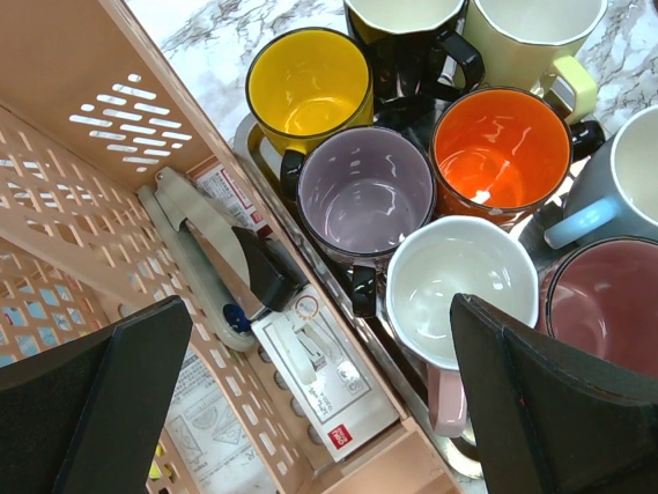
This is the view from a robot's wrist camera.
[INFO] closer one (the spot at (49, 271), the spot at (140, 347)): spot at (140, 347)
[INFO] deeper object, the spot at (157, 391) vs the spot at (305, 214): spot at (305, 214)
[INFO] range to the spot at (472, 457) (centimeters): 31.5
[INFO] the spot at (197, 63) vs the spot at (460, 128) depth delta (centimeters): 10.4
